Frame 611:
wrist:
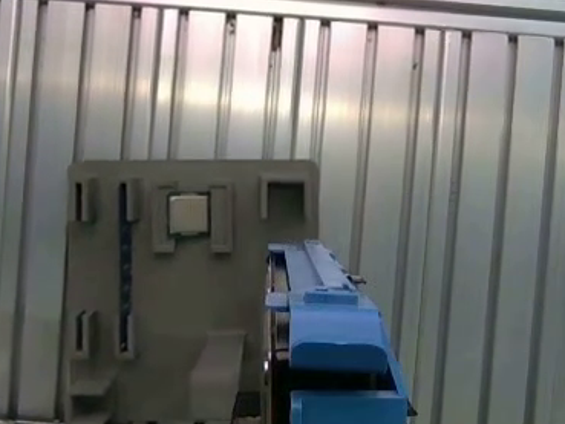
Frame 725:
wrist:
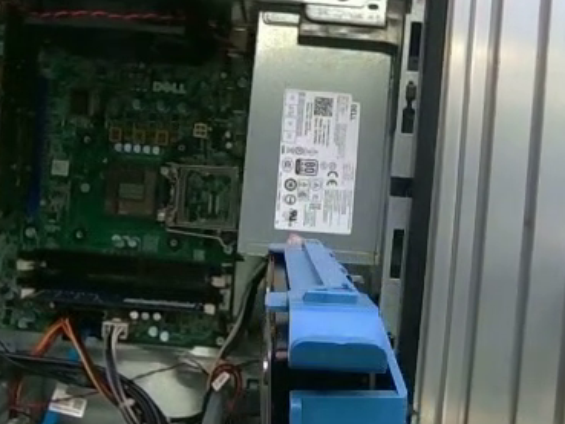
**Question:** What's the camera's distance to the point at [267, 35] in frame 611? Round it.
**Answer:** 51 centimetres

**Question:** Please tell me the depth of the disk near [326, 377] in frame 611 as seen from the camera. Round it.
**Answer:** 12 centimetres

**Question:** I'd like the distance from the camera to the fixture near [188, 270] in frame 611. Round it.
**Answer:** 51 centimetres

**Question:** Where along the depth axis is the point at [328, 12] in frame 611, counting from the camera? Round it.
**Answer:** 51 centimetres

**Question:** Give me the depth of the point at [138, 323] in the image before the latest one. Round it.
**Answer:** 51 centimetres

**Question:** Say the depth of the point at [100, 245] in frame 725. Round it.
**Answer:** 48 centimetres

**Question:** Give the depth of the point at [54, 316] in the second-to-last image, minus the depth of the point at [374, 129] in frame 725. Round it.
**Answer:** 18 centimetres

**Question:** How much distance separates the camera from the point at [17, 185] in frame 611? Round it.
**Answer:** 51 centimetres

